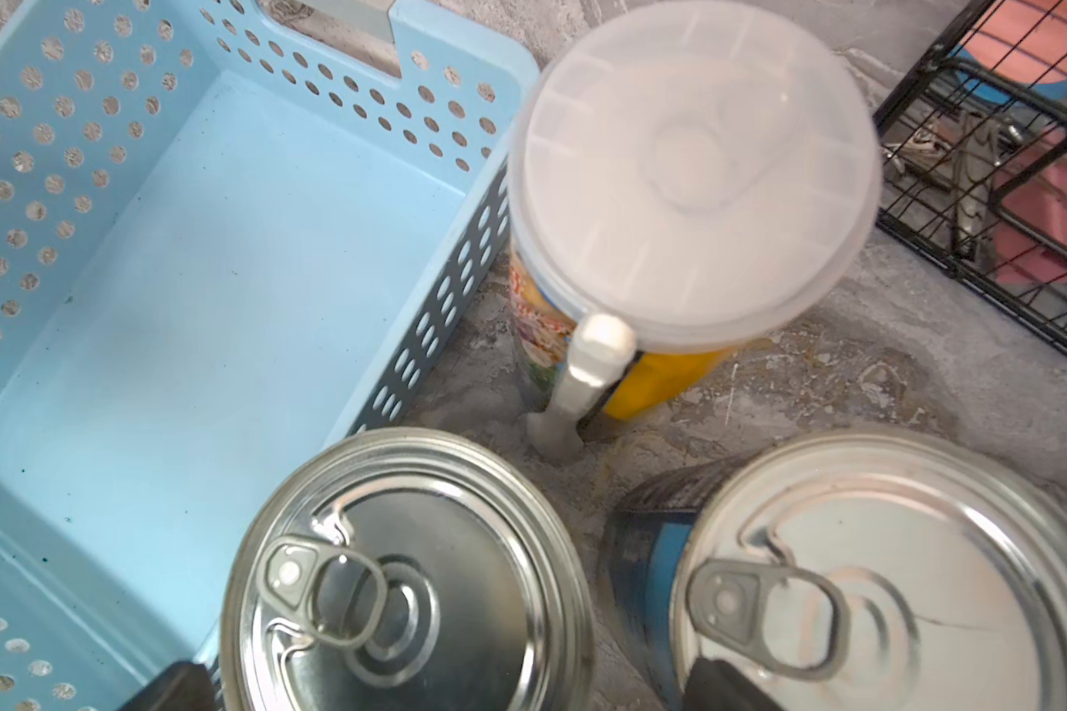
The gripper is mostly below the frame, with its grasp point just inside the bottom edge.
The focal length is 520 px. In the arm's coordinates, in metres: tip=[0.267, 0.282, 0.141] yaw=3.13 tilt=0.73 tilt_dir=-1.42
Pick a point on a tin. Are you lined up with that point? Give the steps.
Tin: pixel (406, 576)
Spot straight below the gripper: (470, 674)
Error right in the image ~ -0.014 m
Error up in the image ~ 0.018 m
Image right, in the arm's axes = (cos(yaw), sin(yaw)) = (cos(3.13), sin(3.13)) = (-1.000, 0.012)
Image up, in the arm's axes = (-sin(yaw), cos(yaw)) = (-0.012, -1.000)
Move = error right * image right + error up * image up = -0.014 * (-1.000, 0.012) + 0.018 * (-0.012, -1.000) = (0.014, -0.018) m
New position = tip + move = (0.267, 0.282) + (0.014, -0.018) = (0.281, 0.264) m
Distance to move = sqrt(0.014**2 + (-0.018)**2) = 0.023 m
Lined up (within 0.02 m)? 0.023 >= 0.02, so no
